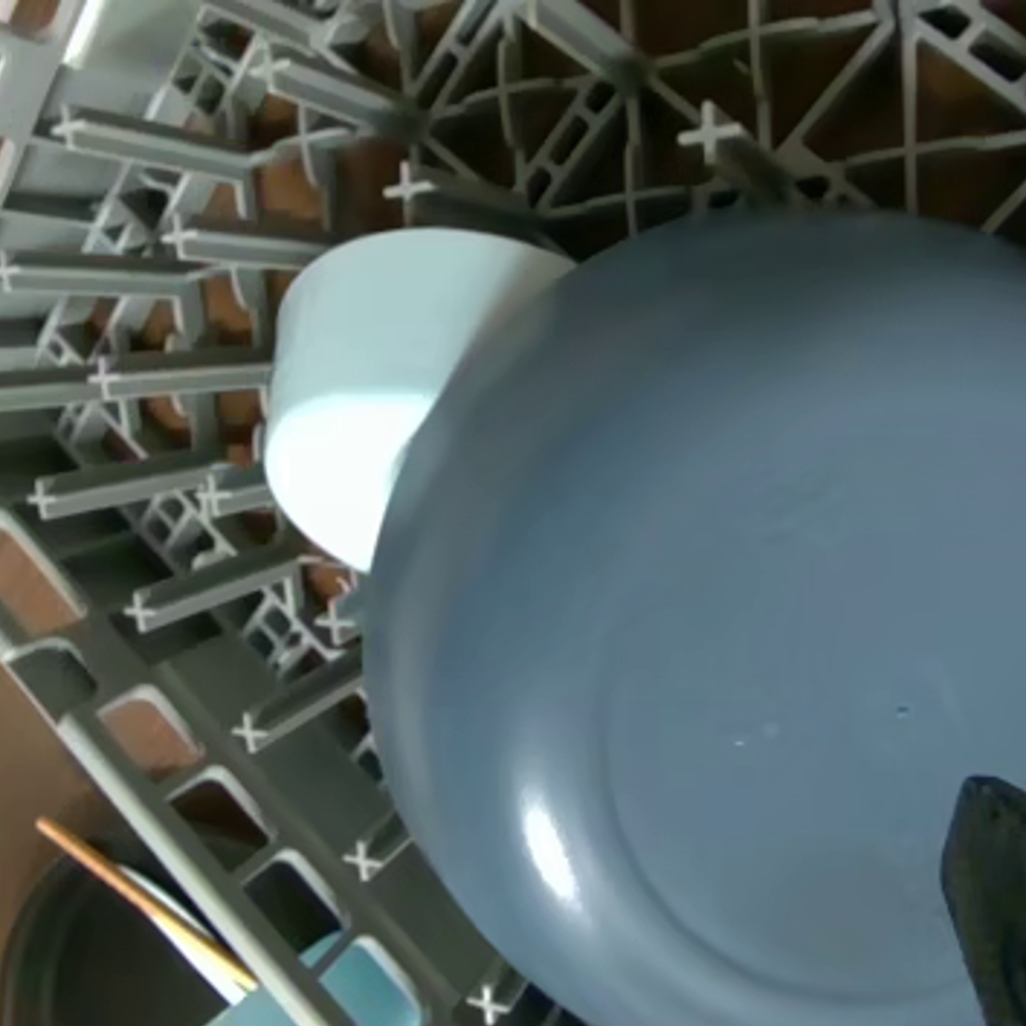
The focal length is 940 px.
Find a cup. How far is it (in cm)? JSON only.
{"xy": [401, 294], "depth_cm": 21.8}
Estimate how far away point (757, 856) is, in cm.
17.2
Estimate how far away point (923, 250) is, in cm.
17.3
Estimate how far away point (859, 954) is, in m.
0.173
